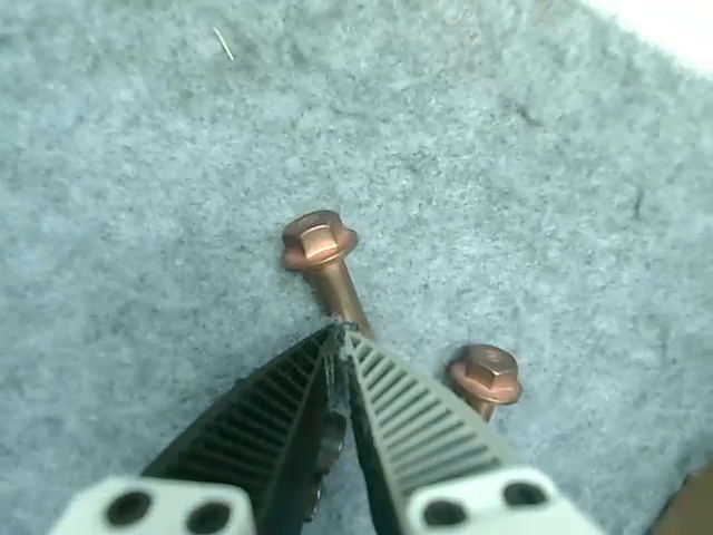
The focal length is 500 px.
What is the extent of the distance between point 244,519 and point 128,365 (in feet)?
0.29

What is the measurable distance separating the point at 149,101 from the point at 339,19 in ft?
0.17

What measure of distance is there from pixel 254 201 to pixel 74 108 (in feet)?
0.16

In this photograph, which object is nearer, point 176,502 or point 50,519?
point 176,502

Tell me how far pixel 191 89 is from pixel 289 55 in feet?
0.09

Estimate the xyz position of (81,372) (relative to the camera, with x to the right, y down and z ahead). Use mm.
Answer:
(-78, 30, 142)

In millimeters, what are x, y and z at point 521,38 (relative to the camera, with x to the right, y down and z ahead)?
(42, -58, 128)

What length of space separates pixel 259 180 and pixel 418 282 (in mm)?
53

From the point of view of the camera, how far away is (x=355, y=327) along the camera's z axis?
0.432ft

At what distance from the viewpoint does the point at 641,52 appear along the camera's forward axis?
0.432ft

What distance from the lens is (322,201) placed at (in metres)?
0.14

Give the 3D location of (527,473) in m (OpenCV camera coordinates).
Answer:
(0.026, 0.031, 0.076)

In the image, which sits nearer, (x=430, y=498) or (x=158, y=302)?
(x=430, y=498)

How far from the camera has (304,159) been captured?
13.2 centimetres

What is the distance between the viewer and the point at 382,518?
0.278 feet

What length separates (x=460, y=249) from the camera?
0.14m

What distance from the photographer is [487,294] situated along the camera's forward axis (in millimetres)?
146

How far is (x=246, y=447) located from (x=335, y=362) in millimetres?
38

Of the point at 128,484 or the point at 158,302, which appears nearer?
the point at 128,484

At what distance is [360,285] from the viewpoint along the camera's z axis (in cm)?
14.2

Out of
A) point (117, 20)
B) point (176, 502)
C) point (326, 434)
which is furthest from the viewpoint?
point (326, 434)

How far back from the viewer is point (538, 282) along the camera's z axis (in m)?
0.15

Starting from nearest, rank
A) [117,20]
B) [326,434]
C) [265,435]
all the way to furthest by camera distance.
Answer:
[265,435]
[117,20]
[326,434]
